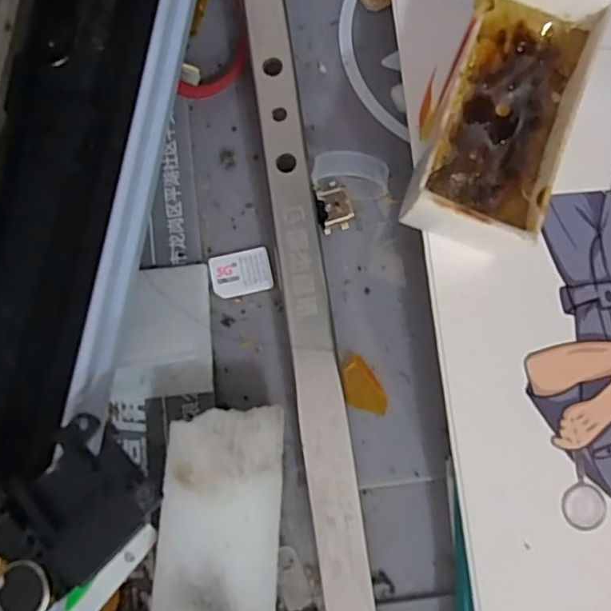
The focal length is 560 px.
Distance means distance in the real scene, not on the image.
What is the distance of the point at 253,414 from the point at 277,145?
0.052 m

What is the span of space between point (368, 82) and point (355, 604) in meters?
0.105

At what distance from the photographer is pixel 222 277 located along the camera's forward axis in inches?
4.62

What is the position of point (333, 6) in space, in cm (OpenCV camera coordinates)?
(0.7, -6.9, 12.6)

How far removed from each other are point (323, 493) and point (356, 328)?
3.2cm

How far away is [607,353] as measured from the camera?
0.105 m

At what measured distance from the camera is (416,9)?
0.365ft

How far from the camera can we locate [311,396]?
4.28 inches

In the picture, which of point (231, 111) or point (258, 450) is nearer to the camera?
point (258, 450)

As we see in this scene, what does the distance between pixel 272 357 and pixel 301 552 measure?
3.7 cm

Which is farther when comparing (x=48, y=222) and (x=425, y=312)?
(x=425, y=312)

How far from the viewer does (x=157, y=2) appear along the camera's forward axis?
9.0 cm

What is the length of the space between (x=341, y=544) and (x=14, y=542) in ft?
0.180

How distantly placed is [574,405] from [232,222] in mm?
76

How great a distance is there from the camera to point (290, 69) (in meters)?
0.112

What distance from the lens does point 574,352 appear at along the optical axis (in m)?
0.105

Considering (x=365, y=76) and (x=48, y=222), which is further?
(x=365, y=76)

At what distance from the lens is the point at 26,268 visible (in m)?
0.091

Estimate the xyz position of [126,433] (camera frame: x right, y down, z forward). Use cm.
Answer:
(-3.5, 2.5, 11.2)

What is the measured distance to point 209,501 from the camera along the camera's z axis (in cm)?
9.7

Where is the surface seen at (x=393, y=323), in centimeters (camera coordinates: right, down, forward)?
(1.8, 0.3, 11.5)
